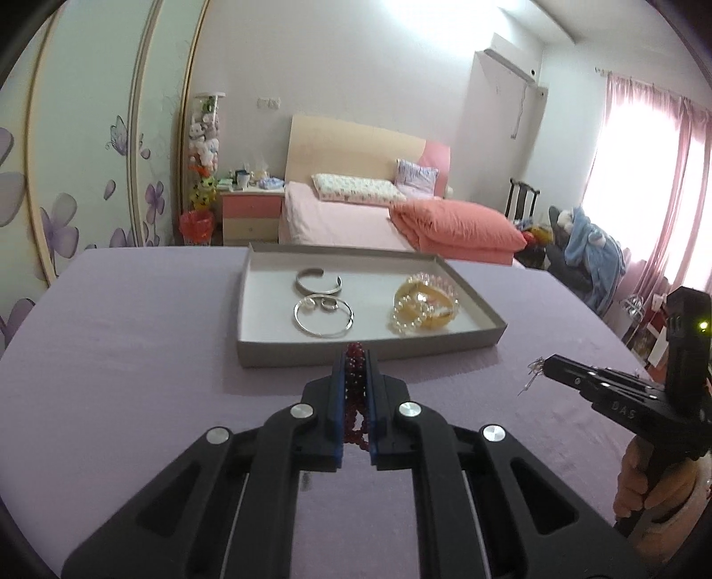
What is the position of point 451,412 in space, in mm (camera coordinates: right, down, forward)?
(96, 121, 242)

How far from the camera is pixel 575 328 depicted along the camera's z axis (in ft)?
1.41

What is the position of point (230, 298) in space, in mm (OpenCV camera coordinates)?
(-159, 10, 326)

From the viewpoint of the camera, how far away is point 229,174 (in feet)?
6.28

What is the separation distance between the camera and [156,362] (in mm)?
215

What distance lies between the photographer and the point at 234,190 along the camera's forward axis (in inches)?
67.37

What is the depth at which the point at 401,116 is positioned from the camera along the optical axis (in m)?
2.04

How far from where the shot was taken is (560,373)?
0.17m

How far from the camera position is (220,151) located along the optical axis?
1.78 meters

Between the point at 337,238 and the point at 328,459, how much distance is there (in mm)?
1308

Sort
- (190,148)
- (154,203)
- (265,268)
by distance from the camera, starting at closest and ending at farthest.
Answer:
(265,268) → (154,203) → (190,148)

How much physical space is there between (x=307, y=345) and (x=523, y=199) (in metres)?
2.92

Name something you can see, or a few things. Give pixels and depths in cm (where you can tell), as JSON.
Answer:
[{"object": "grey tray", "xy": [415, 347], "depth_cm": 28.6}, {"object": "chair", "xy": [523, 201], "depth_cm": 234.0}, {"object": "orange duvet", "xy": [454, 222], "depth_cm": 129.3}, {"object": "yellow bracelet", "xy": [424, 309]}, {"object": "silver glint", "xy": [534, 371]}, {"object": "dark red bead string", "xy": [354, 392]}]

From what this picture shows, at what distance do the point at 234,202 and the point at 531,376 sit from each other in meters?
1.96

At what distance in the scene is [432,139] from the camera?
2.23 meters

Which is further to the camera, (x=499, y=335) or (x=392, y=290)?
(x=392, y=290)

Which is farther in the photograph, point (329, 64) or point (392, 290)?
point (329, 64)

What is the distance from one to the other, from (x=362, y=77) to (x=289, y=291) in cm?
225.7
